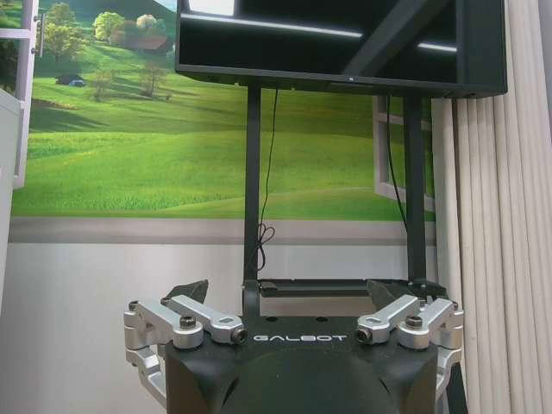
the black TV stand located at (252, 208) depth value: 99.0 cm
lens-to-surface at (90, 125) distance: 111.7 cm
depth to the surface at (524, 32): 111.4 cm
the surface at (137, 226) distance from lens: 109.9 cm
